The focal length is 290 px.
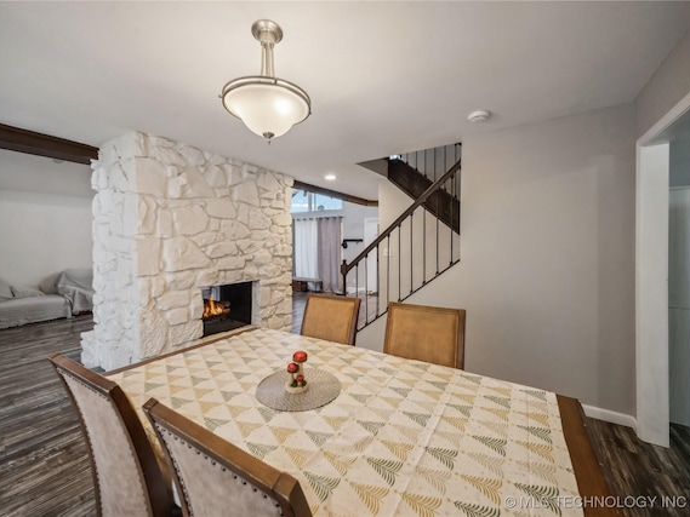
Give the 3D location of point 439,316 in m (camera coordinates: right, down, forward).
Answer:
(0.53, 0.33, 1.65)

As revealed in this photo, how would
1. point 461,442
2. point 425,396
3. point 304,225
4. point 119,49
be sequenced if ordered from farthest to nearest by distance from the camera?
point 304,225 > point 119,49 > point 425,396 > point 461,442

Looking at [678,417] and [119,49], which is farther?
[678,417]

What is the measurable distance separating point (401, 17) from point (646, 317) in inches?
89.4

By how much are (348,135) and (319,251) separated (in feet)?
17.2

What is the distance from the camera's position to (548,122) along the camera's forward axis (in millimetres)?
2305

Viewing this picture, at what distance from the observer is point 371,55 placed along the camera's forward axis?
1.49 m

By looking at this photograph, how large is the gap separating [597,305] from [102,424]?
9.47 feet

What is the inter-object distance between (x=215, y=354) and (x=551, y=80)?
2.51 meters

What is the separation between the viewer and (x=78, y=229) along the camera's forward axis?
223 inches

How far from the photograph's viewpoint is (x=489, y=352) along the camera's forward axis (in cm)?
253

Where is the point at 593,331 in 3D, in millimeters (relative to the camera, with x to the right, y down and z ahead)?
(1808, 530, 2184)

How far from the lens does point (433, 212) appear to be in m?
3.65

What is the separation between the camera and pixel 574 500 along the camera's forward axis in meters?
0.69

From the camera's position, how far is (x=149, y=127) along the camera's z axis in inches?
93.8

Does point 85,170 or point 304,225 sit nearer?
point 85,170

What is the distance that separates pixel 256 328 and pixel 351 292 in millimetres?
5093

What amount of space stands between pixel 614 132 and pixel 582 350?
5.19 ft

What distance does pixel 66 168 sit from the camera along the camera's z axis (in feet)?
14.7

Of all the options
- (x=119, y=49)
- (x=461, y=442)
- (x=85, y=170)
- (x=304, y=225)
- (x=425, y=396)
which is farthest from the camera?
(x=304, y=225)

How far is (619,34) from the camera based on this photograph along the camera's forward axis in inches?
55.3

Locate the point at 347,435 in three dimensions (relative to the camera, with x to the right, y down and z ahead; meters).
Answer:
(0.01, 0.56, 0.94)

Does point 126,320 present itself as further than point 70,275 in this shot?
No
